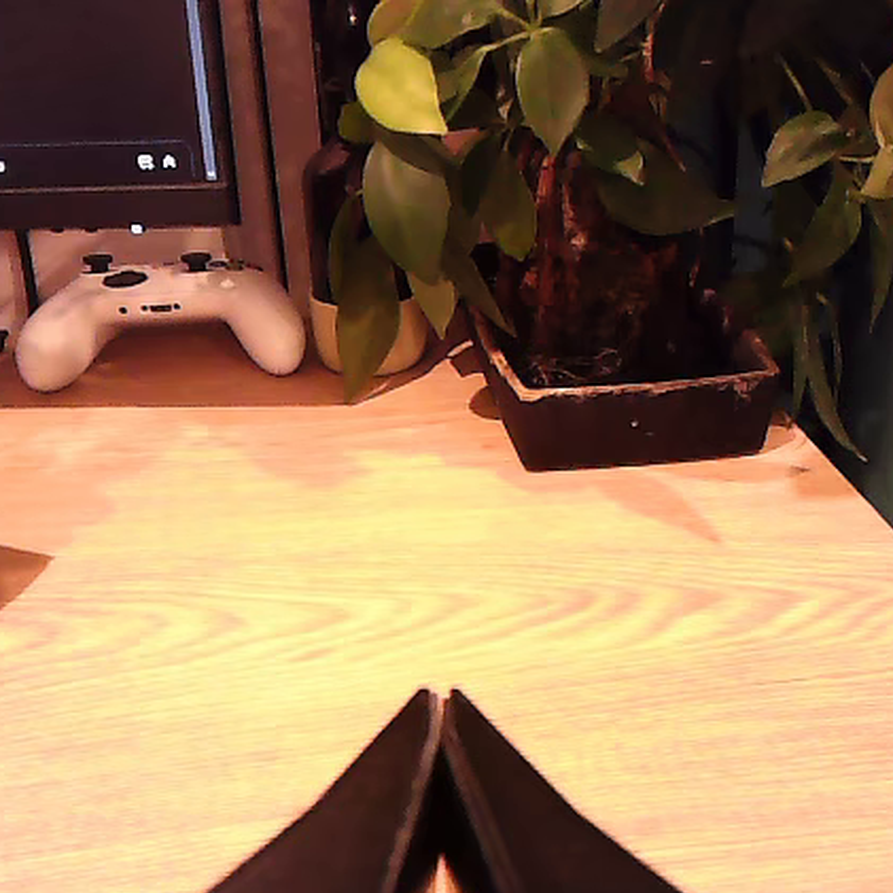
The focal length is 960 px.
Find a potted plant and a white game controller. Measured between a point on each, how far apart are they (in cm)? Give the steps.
Potted plant: pixel (603, 285), depth ≈ 48.8 cm
White game controller: pixel (68, 329), depth ≈ 53.7 cm
Gap across the image ≈ 28.8 cm
Depth gap = 53.7 - 48.8 = 4.9 cm
Total distance = √(gap across the image² + depth gap²) = √(28.8² + 4.9²) = 29.2 cm
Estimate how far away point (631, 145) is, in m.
0.40
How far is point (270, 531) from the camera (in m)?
0.41
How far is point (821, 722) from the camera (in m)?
0.31
